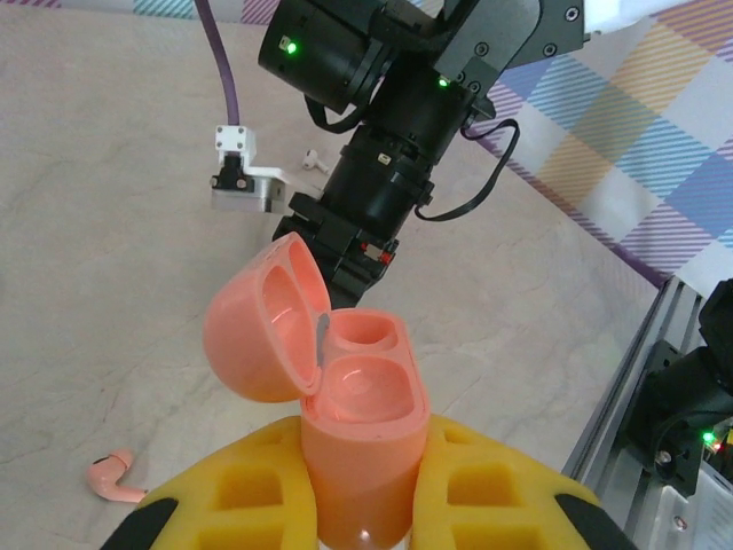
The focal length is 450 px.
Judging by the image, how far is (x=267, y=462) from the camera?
6.9cm

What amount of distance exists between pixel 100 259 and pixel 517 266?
422 mm

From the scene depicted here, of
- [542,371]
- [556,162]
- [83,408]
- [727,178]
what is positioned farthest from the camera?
[556,162]

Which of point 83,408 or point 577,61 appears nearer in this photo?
point 83,408

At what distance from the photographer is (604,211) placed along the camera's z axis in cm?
72.2

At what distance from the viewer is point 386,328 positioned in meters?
0.102

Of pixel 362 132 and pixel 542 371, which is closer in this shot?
pixel 362 132

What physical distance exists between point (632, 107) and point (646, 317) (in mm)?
315

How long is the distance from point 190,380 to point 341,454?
243 mm

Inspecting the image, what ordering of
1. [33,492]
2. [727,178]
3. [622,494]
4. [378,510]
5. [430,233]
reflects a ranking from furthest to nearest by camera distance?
1. [727,178]
2. [430,233]
3. [622,494]
4. [33,492]
5. [378,510]

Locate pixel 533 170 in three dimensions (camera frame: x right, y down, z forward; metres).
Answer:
(0.299, -0.184, 0.773)

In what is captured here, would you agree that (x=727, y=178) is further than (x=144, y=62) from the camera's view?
Yes

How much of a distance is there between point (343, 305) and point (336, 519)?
0.643ft

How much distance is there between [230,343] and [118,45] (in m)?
0.586

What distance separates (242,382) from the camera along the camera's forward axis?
2.67 inches

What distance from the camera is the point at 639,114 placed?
649 mm

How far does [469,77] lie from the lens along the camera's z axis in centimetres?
24.0

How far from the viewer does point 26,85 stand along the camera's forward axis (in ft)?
1.331

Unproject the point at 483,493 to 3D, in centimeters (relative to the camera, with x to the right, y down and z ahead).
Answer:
(1.9, 3.3, 6.8)

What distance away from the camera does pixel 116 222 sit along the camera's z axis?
0.341m

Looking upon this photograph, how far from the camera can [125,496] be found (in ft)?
0.729

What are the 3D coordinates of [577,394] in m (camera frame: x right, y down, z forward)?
(0.201, 0.109, 0.413)

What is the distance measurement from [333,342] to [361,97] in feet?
0.680
